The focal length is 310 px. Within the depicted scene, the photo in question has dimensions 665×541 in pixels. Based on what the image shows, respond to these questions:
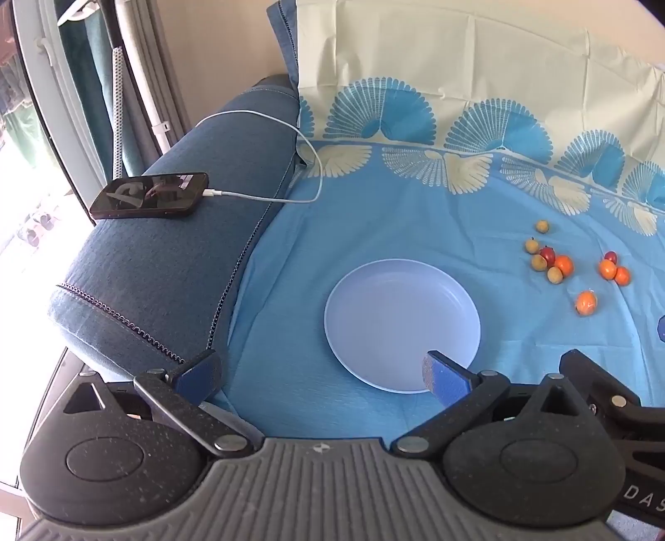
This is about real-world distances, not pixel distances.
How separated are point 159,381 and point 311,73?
68.8 cm

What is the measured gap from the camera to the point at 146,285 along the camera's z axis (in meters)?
0.27

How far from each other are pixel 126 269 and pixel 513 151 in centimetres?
75.9

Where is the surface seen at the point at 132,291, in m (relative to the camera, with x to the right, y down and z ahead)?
(-0.188, 0.012, 0.262)

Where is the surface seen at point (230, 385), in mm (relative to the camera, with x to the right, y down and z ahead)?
(-113, 128, 346)

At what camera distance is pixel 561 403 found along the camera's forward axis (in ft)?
0.23

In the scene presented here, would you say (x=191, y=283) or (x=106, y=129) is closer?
(x=191, y=283)

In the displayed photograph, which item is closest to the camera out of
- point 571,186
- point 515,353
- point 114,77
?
point 515,353

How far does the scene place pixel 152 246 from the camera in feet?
0.97

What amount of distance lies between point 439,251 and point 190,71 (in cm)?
93.5

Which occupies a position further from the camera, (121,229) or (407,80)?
(407,80)

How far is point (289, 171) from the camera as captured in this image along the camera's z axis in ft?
1.97

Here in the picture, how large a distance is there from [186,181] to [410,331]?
0.34 metres

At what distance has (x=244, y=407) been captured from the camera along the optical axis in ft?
1.08

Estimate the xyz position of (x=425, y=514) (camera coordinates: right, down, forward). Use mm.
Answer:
(17, 40, 40)

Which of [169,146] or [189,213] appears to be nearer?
[189,213]

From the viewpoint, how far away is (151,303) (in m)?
0.27

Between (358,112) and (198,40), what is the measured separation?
1.954ft

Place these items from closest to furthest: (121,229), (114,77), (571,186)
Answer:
1. (121,229)
2. (114,77)
3. (571,186)

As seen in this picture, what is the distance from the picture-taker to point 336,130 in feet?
2.12

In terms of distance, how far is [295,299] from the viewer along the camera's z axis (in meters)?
0.42

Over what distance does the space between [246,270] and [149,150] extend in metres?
0.63

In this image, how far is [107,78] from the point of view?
50.7 centimetres
